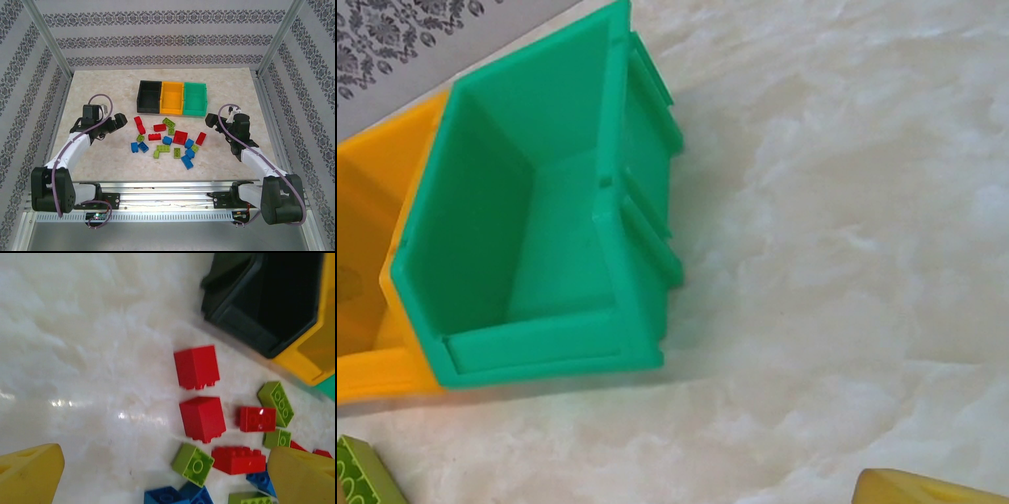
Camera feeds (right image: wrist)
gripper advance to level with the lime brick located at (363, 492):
14 centimeters
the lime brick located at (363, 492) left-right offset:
13 centimeters to the left
